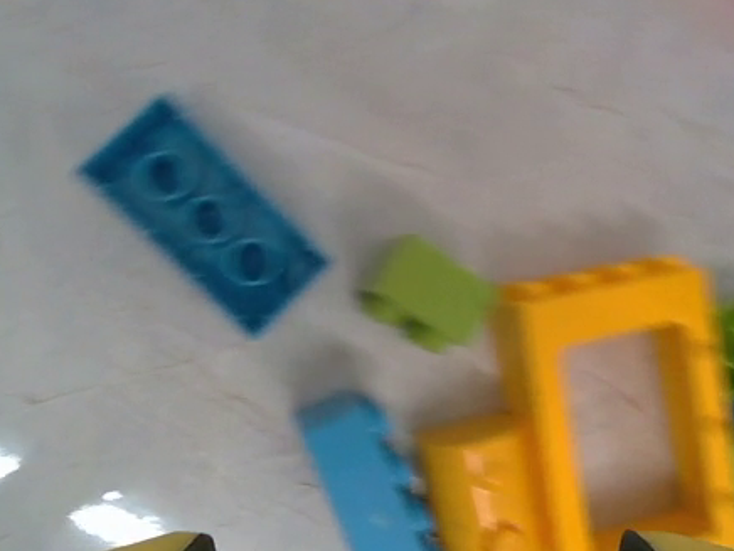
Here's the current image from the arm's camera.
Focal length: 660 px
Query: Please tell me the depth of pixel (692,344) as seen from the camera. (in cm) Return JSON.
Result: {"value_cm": 20.0}
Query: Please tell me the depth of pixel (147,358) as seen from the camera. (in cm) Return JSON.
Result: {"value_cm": 20.0}
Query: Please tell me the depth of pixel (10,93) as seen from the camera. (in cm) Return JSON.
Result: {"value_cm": 19.5}
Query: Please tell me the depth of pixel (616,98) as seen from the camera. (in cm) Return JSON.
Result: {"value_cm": 23.0}
